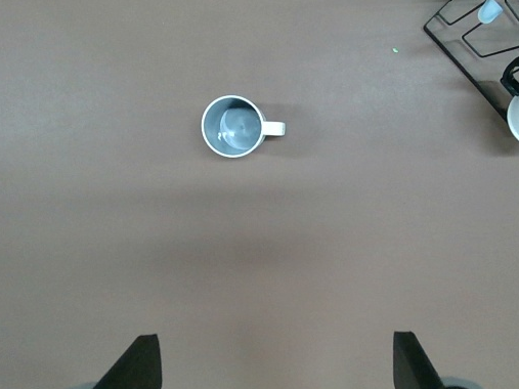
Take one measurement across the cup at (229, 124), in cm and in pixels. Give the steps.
True span ≈ 9.8 cm
Edges: (206, 109), (259, 144)
Span in the image = sqrt((259 - 206)^2 + (144 - 109)^2) = 64 px
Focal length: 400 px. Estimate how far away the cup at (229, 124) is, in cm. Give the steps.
Distance from the camera = focal length * true span / span in the image = 400 * 9.8 / 64 = 61.3 cm
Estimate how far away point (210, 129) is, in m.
0.580
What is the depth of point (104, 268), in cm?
66.8
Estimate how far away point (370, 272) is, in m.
0.650
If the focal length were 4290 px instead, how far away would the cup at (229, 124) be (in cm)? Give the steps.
Distance from the camera = focal length * true span / span in the image = 4290 * 9.8 / 64 = 656.9 cm
